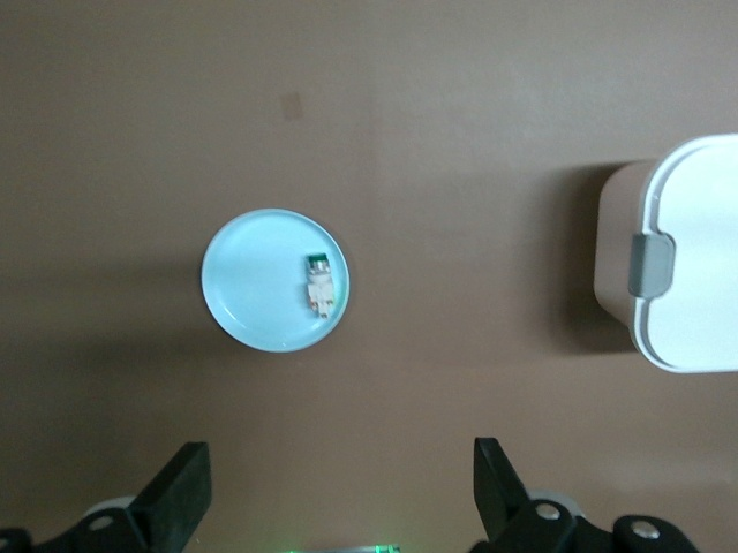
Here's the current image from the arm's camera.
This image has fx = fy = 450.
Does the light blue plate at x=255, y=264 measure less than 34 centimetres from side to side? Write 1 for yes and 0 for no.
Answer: 1
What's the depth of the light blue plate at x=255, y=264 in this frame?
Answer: about 56.9 centimetres
